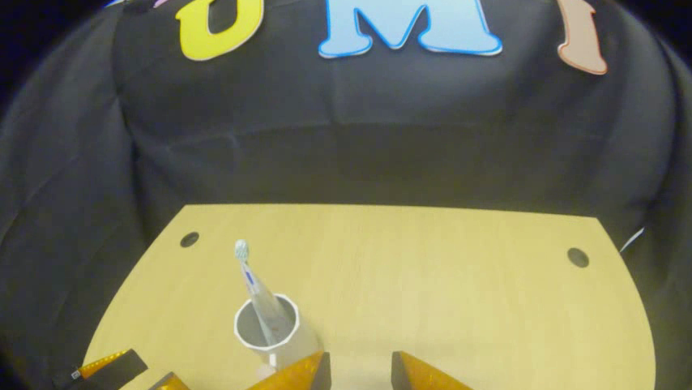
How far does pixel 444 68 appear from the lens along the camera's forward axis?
42.0cm

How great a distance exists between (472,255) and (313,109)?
1.534ft

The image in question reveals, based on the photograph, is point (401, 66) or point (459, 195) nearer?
point (401, 66)

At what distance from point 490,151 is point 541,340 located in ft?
1.397

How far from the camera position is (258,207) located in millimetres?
650

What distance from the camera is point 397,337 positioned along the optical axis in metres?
0.305

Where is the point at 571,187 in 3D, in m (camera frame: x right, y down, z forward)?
(0.543, -0.054, 0.458)

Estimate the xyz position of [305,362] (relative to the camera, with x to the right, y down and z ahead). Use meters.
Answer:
(-0.024, 0.100, 0.111)

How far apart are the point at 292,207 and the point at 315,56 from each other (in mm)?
403

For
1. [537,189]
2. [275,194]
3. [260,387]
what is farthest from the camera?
[275,194]

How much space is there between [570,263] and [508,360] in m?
0.279

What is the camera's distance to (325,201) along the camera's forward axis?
67.8 cm

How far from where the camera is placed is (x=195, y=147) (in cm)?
66.3

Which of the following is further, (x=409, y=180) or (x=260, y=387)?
(x=409, y=180)

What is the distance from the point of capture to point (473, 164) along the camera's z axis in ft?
1.698

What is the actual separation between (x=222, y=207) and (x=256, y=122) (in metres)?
0.283

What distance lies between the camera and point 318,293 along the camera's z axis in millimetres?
392

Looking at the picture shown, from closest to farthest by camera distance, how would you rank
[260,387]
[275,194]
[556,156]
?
[260,387] → [556,156] → [275,194]

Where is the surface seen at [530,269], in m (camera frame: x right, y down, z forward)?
(0.336, 0.139, 0.367)

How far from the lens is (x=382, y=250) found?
1.520 ft

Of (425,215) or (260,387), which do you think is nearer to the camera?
(260,387)

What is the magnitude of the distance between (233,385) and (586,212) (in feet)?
2.919

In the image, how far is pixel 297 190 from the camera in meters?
0.679
